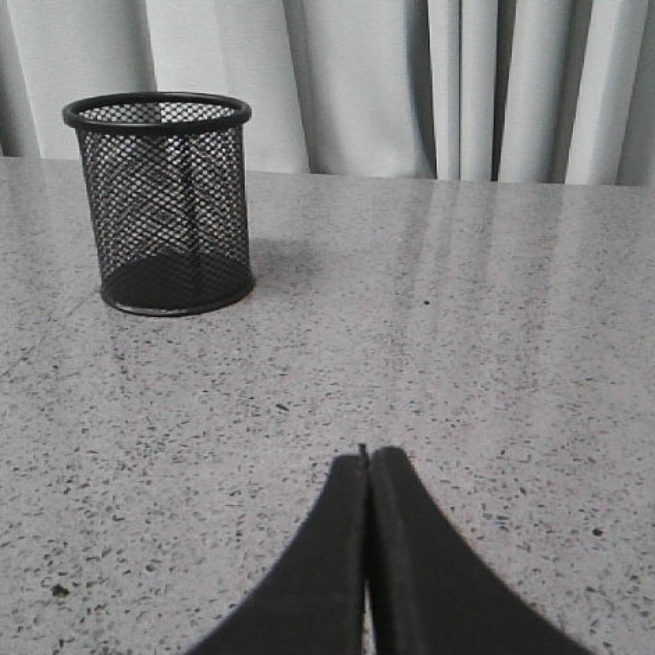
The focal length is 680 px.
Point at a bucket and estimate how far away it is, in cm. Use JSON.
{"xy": [166, 202], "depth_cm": 32.6}
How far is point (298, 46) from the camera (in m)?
0.599
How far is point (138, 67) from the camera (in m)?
0.614
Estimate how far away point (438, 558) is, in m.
0.079
